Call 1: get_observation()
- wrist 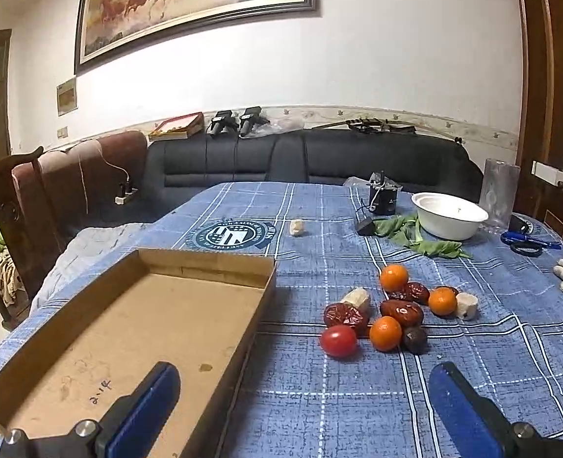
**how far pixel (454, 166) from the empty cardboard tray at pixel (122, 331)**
Roughly 56.0 inches.

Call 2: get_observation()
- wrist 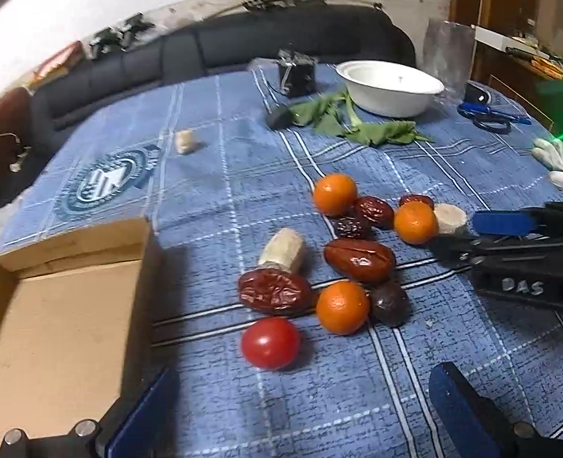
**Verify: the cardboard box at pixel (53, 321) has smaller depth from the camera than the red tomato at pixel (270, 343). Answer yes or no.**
No.

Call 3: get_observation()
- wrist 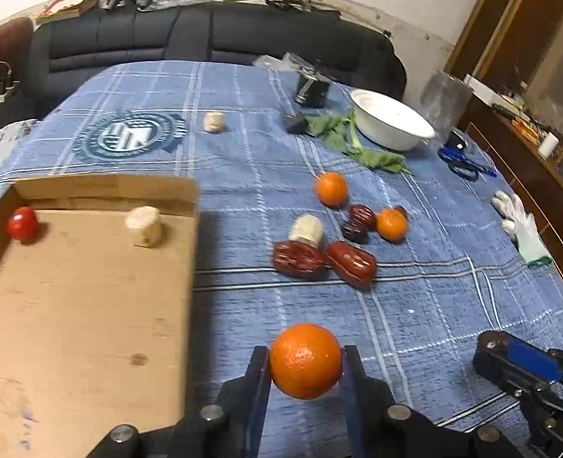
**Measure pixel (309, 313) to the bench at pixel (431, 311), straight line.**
Roughly 4.7 inches.

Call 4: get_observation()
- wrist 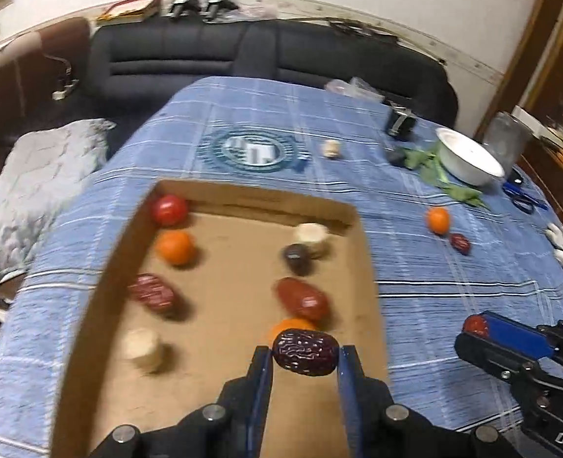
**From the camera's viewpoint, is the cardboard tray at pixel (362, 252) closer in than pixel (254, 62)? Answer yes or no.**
Yes.

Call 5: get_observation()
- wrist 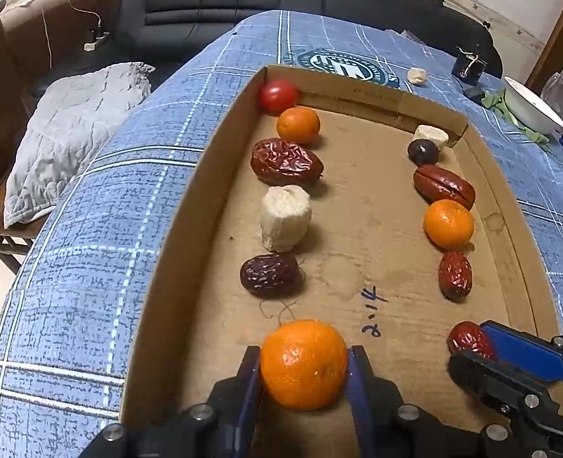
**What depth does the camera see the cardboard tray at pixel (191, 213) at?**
Roughly 5.3 inches.

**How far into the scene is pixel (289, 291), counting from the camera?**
Roughly 5.6 inches.

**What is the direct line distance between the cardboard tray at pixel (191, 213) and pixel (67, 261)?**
Roughly 3.0 inches.

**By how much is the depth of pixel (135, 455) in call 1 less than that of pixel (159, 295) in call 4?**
5.4 inches.

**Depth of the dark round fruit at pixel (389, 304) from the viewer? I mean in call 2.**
Roughly 6.2 inches.

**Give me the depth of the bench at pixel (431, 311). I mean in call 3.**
Roughly 9.6 inches.

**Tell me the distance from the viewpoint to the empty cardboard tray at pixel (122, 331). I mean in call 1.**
Roughly 10.6 inches.

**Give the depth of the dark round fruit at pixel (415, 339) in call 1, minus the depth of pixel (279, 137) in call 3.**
-6.0 inches.

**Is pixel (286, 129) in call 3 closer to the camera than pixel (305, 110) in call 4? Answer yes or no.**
Yes.

